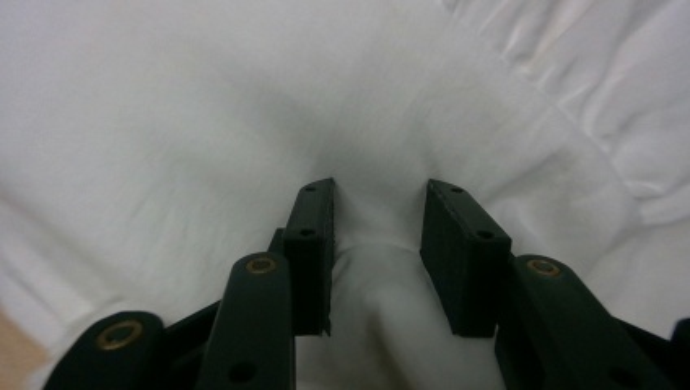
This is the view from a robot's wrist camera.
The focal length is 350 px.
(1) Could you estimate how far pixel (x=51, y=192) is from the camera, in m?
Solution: 0.153 metres
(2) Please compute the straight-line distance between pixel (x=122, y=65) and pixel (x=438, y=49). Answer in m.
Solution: 0.139 metres
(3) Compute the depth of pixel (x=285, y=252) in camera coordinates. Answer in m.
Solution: 0.076 metres
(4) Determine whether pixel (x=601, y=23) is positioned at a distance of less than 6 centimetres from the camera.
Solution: no
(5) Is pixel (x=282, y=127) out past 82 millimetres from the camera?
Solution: yes
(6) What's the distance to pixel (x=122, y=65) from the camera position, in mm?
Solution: 160 millimetres
